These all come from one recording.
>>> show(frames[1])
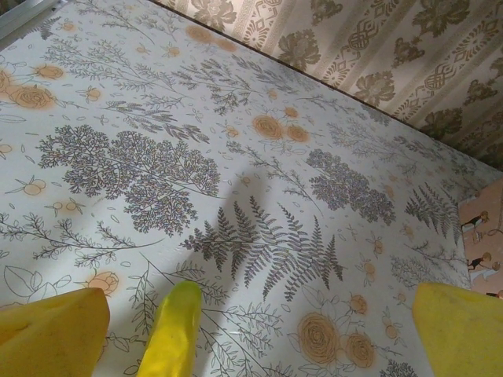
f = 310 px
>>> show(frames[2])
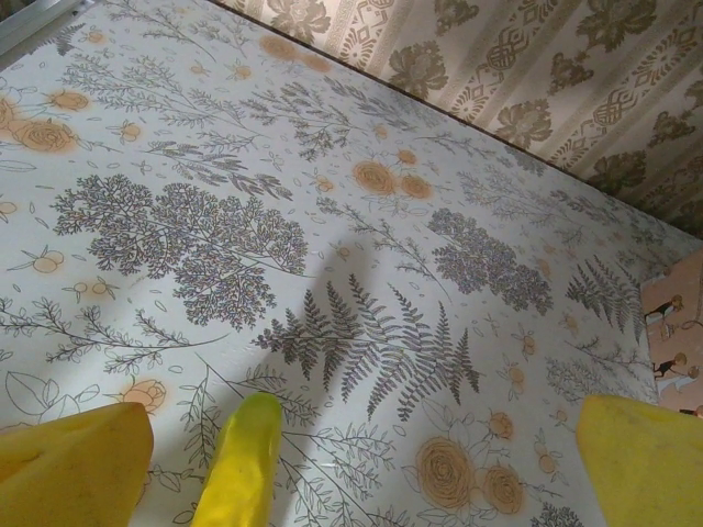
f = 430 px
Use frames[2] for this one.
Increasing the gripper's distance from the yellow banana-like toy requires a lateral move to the right.
